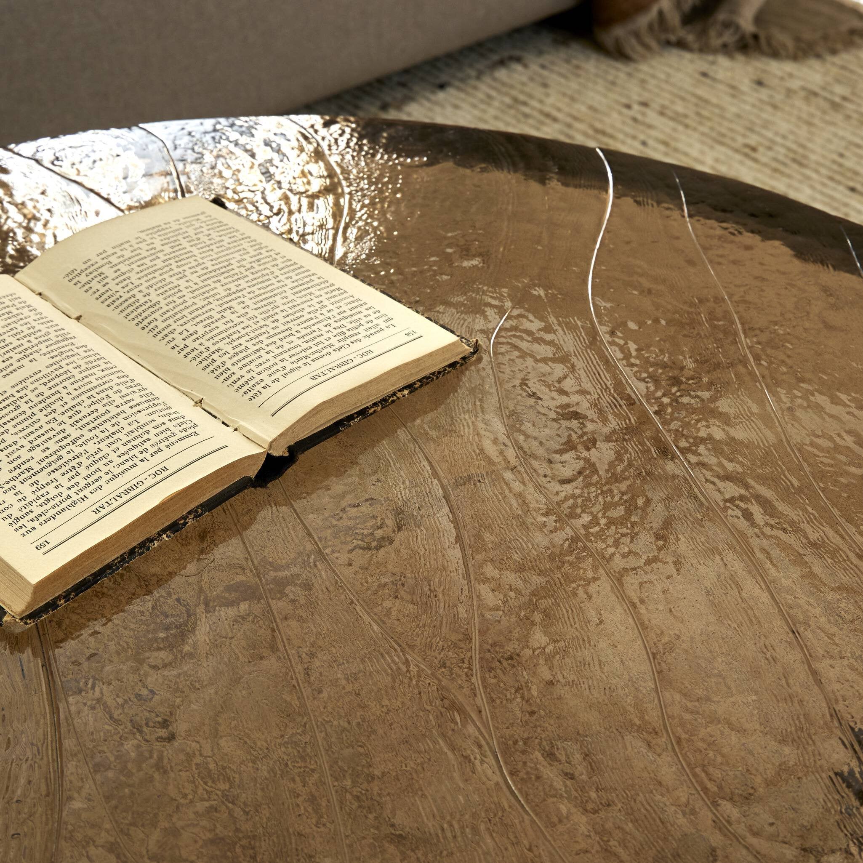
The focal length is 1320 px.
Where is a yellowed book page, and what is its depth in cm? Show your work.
Position in the image: (230, 312)
Edge pixels: (41, 256), (451, 342)
Size in pixels = sqrt((451 - 41)^2 + (342 - 256)^2) = 419 px
Physical size ≈ 19.0 cm
Depth = focal length * physical size / size in pixels = 1320 * 19.0 / 419 = 59.9 cm
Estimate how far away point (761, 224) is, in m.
0.68
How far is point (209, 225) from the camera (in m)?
0.65
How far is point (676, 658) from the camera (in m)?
0.49
